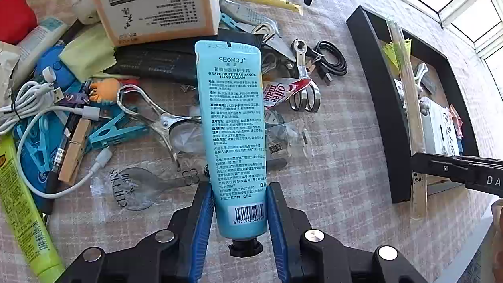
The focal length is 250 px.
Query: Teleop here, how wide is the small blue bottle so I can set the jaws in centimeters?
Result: Approx. 2.8 centimeters.
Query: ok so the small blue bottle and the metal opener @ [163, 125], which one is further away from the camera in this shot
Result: The metal opener.
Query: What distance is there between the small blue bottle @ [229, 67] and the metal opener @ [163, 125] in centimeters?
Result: Approx. 9.1 centimeters.
